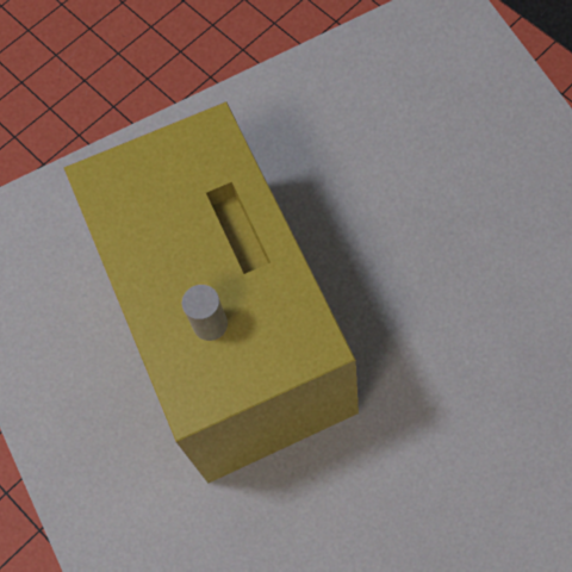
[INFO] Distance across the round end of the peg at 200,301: 0.5 inches
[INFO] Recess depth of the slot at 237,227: 0.5 inches
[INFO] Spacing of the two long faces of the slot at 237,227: 0.5 inches
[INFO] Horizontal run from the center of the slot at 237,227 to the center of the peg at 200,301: 1.7 inches
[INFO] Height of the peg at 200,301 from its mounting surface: 0.9 inches
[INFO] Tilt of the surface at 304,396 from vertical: 0°
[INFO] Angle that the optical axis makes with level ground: 67°
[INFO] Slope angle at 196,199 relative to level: 0°
